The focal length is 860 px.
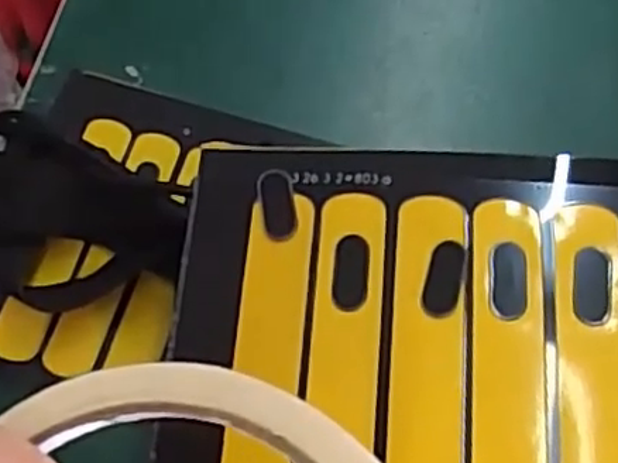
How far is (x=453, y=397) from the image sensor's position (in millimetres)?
206

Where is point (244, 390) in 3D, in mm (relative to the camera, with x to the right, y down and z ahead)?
(-9, 22, 124)

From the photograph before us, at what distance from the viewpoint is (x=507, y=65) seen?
13.58 inches

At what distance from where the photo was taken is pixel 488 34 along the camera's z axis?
347 mm

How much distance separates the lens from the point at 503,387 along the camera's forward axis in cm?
20.5

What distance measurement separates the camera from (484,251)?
0.216 m

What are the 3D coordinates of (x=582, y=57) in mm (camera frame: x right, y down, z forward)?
(114, -73, 352)

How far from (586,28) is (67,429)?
295 mm

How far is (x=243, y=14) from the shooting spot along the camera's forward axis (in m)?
0.343

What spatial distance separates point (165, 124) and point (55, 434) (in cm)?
20.4

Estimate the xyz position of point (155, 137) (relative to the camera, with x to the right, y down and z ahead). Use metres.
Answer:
(-0.056, -0.035, 0.317)

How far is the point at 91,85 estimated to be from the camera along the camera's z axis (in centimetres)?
32.4

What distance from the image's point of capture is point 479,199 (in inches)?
8.71

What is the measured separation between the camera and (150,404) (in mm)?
127
